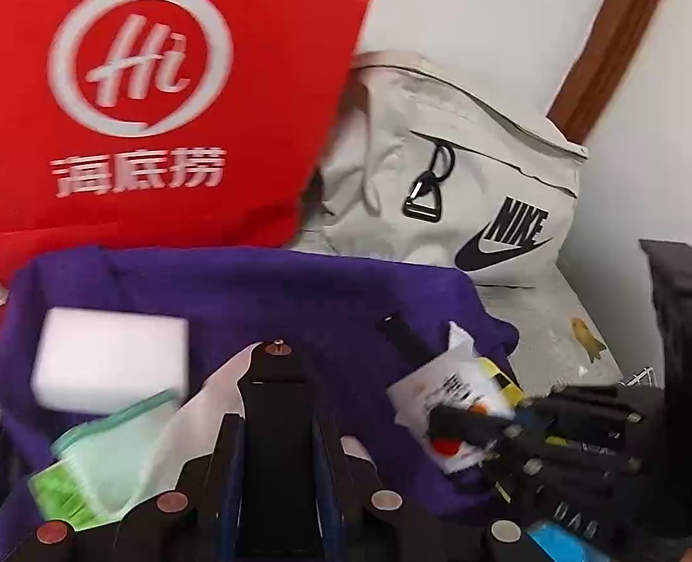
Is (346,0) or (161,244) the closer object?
(346,0)

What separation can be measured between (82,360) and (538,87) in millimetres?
636

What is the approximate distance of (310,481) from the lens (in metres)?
0.10

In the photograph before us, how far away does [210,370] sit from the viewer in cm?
22.0

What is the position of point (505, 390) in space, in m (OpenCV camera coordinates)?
(0.110, 0.070, 0.245)

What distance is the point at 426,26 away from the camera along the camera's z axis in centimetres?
34.3

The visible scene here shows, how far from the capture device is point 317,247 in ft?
1.12

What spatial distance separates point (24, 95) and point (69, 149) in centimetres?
4.2

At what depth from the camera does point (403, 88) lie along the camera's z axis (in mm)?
268

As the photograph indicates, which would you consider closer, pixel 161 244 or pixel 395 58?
pixel 161 244

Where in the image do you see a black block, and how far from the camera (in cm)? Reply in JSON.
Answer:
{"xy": [277, 458], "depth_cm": 10.5}

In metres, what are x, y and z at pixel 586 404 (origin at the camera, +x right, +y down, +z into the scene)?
(0.132, 0.060, 0.176)

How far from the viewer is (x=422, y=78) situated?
0.26 meters

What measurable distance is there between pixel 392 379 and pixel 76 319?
0.678 ft

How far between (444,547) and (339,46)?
0.714 ft

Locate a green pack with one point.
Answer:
[66, 479]

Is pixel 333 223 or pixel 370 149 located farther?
pixel 333 223

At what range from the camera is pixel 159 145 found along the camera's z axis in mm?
186

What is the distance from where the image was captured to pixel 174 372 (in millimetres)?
182

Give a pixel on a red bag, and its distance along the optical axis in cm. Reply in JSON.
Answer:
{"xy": [154, 71], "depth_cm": 15.3}
